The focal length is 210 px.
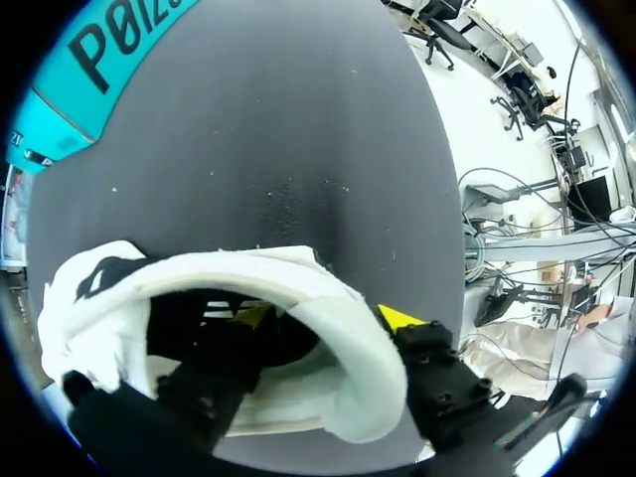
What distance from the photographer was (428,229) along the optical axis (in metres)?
0.178

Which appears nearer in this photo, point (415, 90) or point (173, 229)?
point (173, 229)

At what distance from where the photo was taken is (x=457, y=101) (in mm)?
1298

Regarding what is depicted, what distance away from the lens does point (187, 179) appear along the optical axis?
0.441 feet

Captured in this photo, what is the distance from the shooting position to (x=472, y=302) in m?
0.726

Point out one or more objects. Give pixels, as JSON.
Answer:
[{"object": "shoe", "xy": [338, 369]}, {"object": "teal shoebox", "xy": [90, 70]}]

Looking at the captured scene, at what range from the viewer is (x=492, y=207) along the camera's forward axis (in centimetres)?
79.1

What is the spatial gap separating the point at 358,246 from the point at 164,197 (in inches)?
6.30

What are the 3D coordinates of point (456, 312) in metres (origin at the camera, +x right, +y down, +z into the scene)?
(0.146, 0.084, 0.181)

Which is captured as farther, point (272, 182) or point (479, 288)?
point (479, 288)

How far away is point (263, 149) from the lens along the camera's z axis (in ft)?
0.492

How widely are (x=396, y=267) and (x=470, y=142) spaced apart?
176.4 cm

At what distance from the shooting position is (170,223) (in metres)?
0.129

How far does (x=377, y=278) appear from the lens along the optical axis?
162 millimetres

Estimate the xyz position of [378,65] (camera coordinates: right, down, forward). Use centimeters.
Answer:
(7.0, -21.0, 18.9)

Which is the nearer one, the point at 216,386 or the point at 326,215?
the point at 216,386

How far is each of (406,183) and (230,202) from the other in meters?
0.151

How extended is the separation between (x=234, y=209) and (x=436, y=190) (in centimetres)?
18.6
